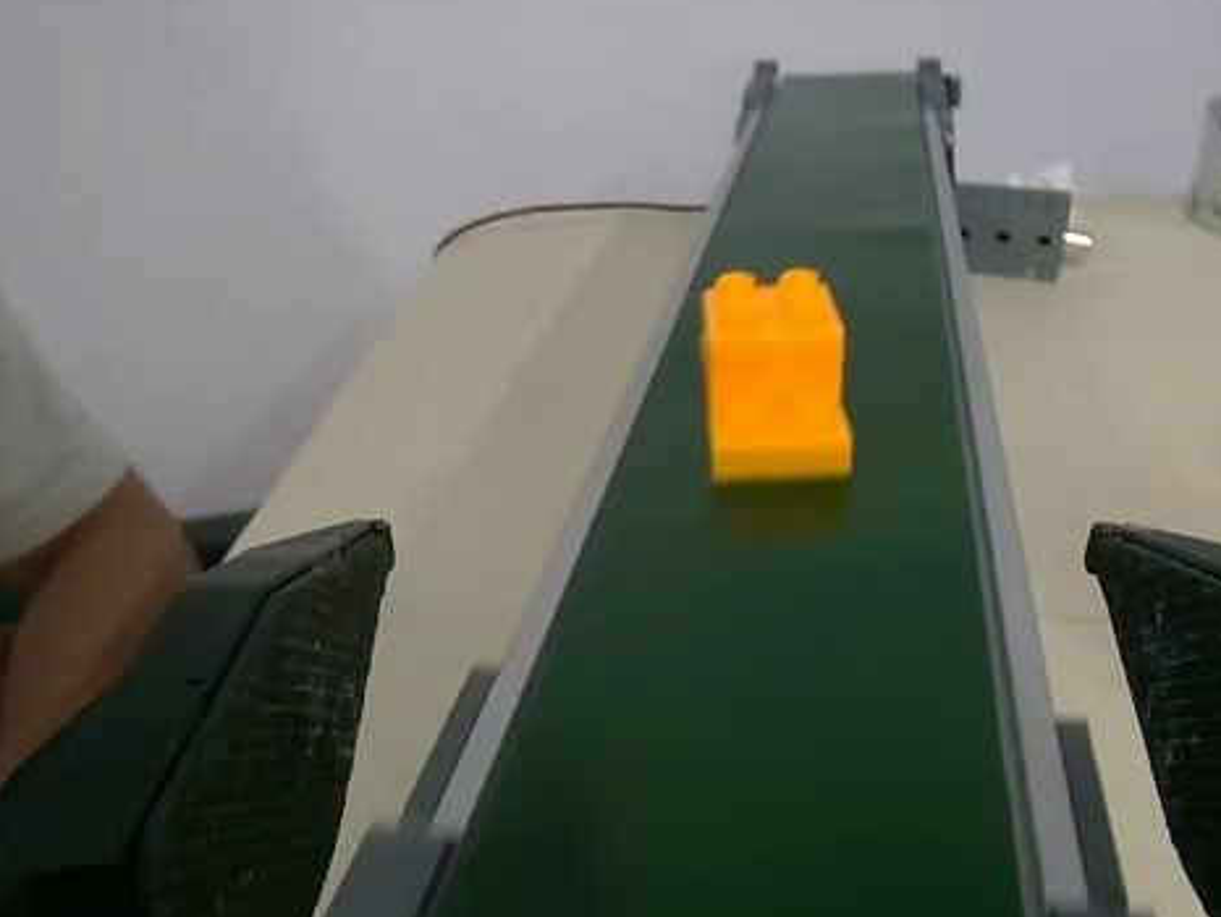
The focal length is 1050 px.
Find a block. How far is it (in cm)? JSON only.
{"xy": [774, 378], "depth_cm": 21.5}
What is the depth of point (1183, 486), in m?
0.353
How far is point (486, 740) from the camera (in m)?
0.159
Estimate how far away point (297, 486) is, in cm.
41.0
